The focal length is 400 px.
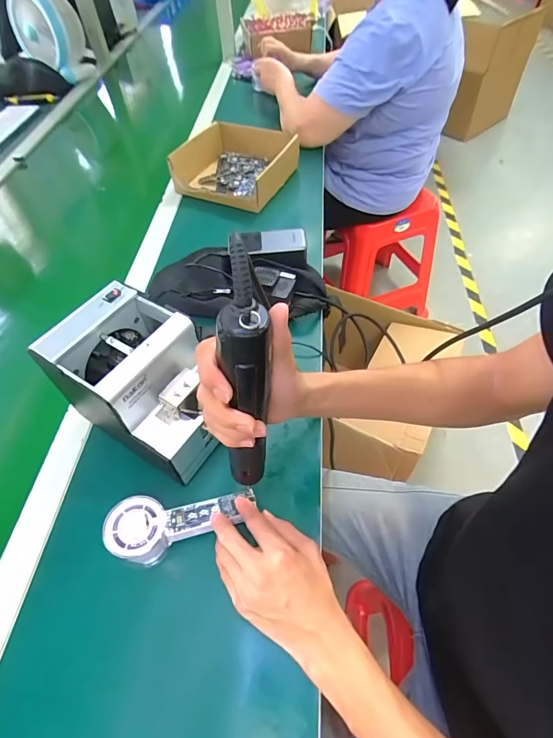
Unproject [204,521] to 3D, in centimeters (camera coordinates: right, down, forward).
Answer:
(-7.4, 15.7, 40.7)

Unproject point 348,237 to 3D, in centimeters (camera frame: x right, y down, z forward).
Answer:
(23.7, -43.3, 130.5)

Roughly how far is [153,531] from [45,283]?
162.2 cm

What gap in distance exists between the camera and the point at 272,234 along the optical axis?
2.210 ft

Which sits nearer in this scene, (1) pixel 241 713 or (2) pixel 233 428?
(2) pixel 233 428

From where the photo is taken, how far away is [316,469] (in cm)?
48.3

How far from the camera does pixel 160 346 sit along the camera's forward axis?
41.2cm

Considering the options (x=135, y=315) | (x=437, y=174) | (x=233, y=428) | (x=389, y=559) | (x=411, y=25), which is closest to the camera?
(x=233, y=428)

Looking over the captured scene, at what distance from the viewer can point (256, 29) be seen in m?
1.486

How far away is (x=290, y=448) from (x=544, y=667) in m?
0.298

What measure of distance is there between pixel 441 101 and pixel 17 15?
1460 millimetres

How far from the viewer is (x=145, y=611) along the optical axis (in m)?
0.387

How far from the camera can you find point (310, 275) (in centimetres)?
65.4

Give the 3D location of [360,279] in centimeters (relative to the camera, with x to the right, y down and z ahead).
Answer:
(31.2, -33.2, 146.0)

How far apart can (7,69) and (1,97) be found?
102 millimetres

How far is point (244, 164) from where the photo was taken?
0.914 m

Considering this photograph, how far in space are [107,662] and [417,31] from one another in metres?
1.190

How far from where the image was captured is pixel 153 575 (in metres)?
0.404

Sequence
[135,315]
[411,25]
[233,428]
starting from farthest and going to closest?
[411,25] → [135,315] → [233,428]

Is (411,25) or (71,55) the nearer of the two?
(411,25)

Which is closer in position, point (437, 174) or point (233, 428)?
point (233, 428)

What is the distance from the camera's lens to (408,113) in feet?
3.177

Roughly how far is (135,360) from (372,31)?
2.964 ft
